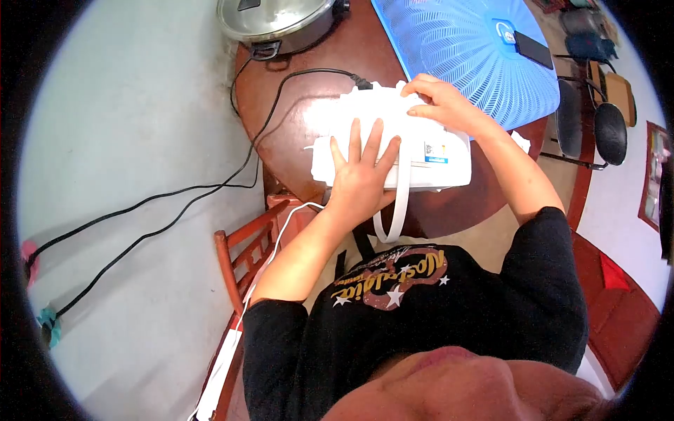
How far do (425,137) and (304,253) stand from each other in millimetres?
268

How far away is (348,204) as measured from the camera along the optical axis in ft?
1.023

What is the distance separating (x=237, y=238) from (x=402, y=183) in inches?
24.48

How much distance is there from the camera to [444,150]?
0.329 metres

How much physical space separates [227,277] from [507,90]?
942 millimetres

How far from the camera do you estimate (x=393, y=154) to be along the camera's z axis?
312mm

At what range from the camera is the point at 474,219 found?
2.111 ft

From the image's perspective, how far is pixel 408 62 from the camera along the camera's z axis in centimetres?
45.1

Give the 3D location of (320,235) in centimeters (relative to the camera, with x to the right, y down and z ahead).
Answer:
(-4.1, 3.7, 31.8)

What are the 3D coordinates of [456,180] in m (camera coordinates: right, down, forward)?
(0.198, -0.056, 0.358)

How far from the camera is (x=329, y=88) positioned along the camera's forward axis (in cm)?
72.8

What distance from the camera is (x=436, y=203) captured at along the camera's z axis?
669 mm

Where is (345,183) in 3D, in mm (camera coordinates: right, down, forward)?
(-4, -41, 316)

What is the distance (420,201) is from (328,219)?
465 mm

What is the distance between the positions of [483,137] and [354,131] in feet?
0.661

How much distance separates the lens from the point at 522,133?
529 millimetres

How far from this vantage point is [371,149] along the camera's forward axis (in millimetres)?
308
